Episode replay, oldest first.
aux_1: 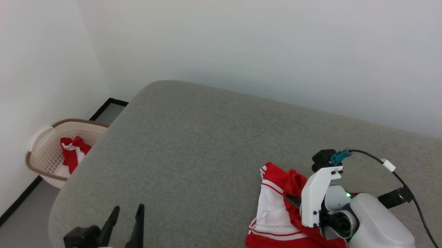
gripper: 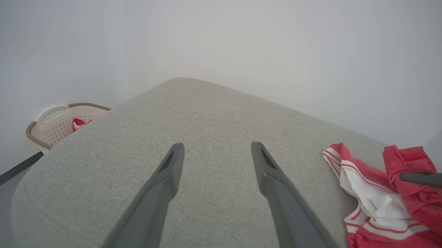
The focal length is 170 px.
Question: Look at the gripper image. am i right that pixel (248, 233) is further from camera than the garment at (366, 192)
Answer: No

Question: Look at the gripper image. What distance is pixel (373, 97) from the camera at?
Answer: Approx. 606 millimetres

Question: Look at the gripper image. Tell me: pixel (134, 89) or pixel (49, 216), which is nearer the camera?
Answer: Pixel (49, 216)

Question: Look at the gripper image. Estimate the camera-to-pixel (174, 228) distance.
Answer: Approx. 193 millimetres

